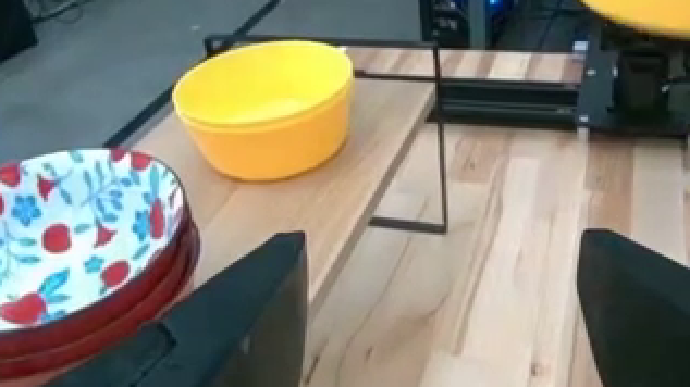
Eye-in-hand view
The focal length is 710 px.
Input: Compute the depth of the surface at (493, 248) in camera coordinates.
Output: Roughly 23.6 inches.
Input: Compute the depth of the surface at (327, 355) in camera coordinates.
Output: Roughly 21.0 inches.
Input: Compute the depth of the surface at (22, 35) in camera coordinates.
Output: Roughly 135.4 inches.
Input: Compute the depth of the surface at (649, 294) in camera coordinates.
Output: Roughly 3.3 inches.
